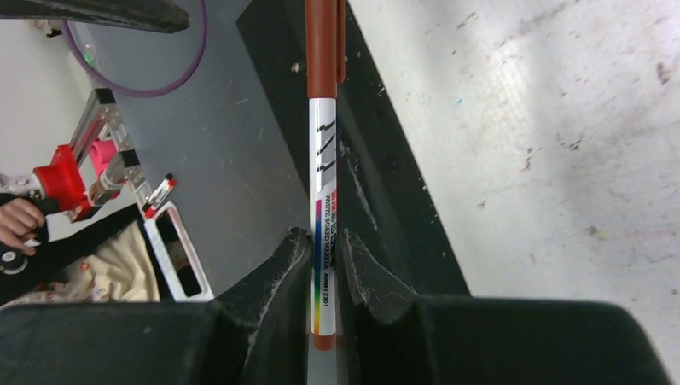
Estimate depth: the surface at (184, 276). (in m) Number only.
0.642

what is distance of the surface at (338, 14) to the camera
(in m) Number only.
0.136

How far from the camera would you say the surface at (502, 294) is? (in m) Number only.
0.286

The surface at (170, 259) — depth? (in m) Number only.
0.661

the depth at the surface at (61, 114)? (in m) Number only.
1.868

Tell me how far into the scene the surface at (72, 243) sits, measured from the camera. (in m) Number only.
0.860

Range to the surface at (628, 8)? (in m) Number only.
0.200

